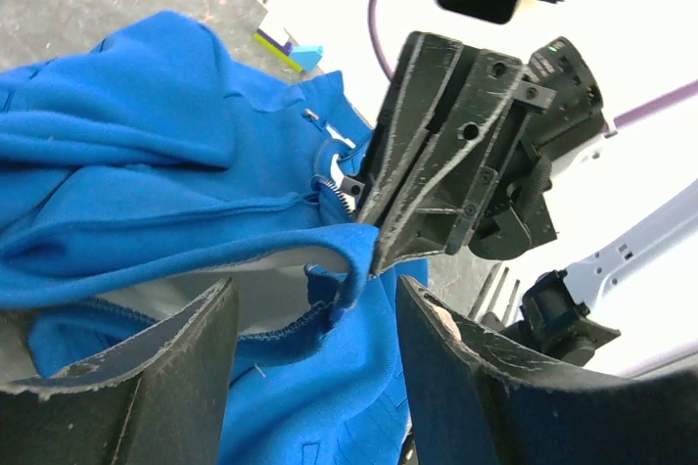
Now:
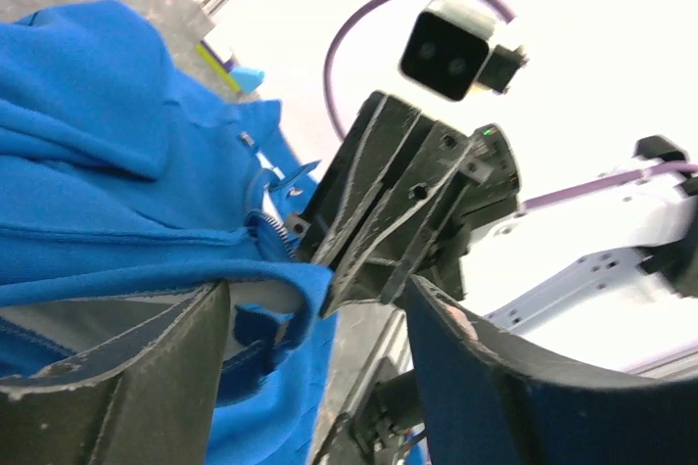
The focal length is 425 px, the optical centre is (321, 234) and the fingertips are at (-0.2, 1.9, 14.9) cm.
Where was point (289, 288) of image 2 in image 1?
[331, 251]
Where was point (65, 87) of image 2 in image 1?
[133, 99]
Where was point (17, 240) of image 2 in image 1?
[104, 233]
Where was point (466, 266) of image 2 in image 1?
[551, 200]
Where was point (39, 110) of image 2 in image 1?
[113, 122]
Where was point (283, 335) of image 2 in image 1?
[339, 295]
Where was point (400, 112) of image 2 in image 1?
[440, 49]
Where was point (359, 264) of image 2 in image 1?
[407, 217]
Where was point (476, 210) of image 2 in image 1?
[554, 138]
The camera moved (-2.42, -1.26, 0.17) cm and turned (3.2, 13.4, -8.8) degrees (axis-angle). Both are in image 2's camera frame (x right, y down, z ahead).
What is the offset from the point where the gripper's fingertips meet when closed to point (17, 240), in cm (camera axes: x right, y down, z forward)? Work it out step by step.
Match in image 1: (104, 233)
Lens distortion: small
With the camera's turn undone = (104, 233) rotated by (-3.2, -13.4, 8.8) degrees = (-39, 211)
Parallax in x = -39 - 17 = -56 px
Pixels from centre = -39 - 321 = -360 px
Depth = (focal length * move right - pixels from centre * move ahead) / parallax = (425 * (-2.42) - (-360) * 0.17) / (-56) = (-1028.5 - (-61.2)) / (-56) = -967.3 / (-56) = 17.3 cm
Right of the camera: about -12.6 cm
Down from the camera: about 0.3 cm
From the fingertips = (right, down, depth) - fingertips = (-12.6, 0.3, 17.3) - (-0.2, 1.9, 14.9) = (-12.4, -1.6, 2.4) cm
Between the fingers? no
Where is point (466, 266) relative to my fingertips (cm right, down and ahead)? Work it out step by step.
Match in image 1: (551, 200)
Lens distortion: small
With the camera's turn undone = (551, 200) rotated by (-3.2, -13.4, 8.8) degrees = (436, 251)
Parallax in x = 436 - 466 = -30 px
Pixels from centre = 436 - 321 = 115 px
Depth = (focal length * move right - pixels from centre * move ahead) / parallax = (425 * (-2.42) - 115 * 0.17) / (-30) = (-1028.5 - 19.55) / (-30) = -1048.05 / (-30) = 34.9 cm
Right of the camera = (x - centre x) * depth / focal length = (466 - 321) * 34.9 / 425 = 11.9 cm
Down from the camera = (y - centre y) * depth / focal length = (266 - 234) * 34.9 / 425 = 2.6 cm
From the fingertips = (right, down, depth) - fingertips = (11.9, 2.6, 34.9) - (-0.2, 1.9, 14.9) = (12.1, 0.7, 20.0) cm
Between the fingers? no
